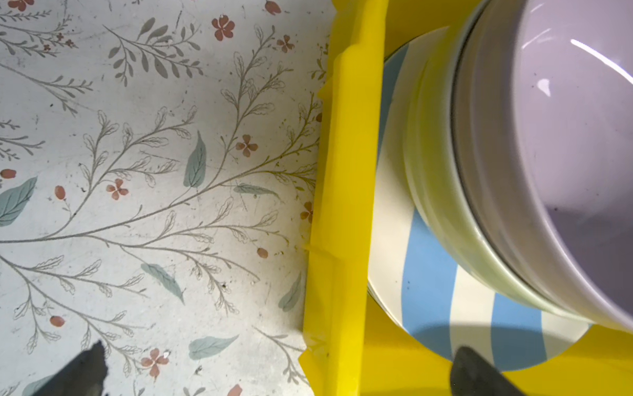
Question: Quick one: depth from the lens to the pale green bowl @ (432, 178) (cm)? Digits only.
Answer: 16.0

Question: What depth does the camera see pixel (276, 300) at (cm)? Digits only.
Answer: 24.3

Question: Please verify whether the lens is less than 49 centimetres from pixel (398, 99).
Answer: Yep

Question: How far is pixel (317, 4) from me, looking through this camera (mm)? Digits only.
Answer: 256

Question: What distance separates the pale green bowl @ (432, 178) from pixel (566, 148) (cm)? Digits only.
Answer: 8.4

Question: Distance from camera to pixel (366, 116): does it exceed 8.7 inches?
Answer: Nope

